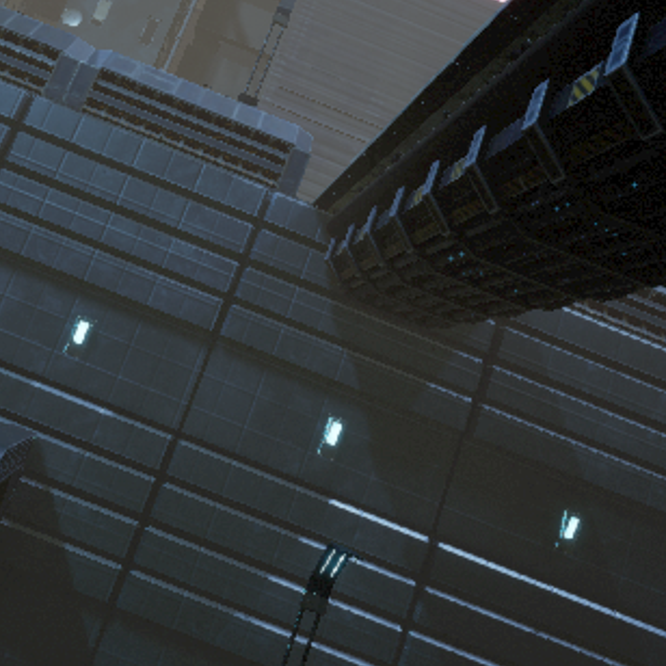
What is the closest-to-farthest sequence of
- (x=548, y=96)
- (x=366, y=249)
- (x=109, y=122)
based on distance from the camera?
(x=548, y=96)
(x=366, y=249)
(x=109, y=122)

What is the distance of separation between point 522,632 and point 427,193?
10.8 m

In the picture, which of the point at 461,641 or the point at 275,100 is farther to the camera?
the point at 275,100

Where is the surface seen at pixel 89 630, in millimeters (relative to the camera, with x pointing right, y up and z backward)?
(-5106, -6122, -14299)

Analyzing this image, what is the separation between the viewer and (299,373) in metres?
15.9

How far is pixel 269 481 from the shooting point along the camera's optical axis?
15.3 meters

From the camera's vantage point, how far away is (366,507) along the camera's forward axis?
53.6 ft

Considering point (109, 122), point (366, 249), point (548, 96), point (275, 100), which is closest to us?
point (548, 96)

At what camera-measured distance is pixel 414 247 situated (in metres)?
11.4

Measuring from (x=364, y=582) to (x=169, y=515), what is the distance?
4.38 meters

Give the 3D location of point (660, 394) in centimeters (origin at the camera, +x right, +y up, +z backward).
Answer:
(725, -127, -1800)

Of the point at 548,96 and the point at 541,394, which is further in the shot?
the point at 541,394

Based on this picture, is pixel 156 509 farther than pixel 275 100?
No

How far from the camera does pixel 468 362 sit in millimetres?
16777

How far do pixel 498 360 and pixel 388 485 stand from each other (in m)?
3.83

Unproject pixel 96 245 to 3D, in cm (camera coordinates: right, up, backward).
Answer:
(-532, 196, -1468)

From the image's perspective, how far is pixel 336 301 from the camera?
52.9ft

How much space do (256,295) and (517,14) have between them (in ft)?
28.9

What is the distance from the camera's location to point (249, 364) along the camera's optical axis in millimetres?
15598

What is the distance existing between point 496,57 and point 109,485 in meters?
11.0

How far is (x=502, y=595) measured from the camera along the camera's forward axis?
16581 mm

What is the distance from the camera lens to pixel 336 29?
93.5ft

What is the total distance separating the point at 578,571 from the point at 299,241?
955cm
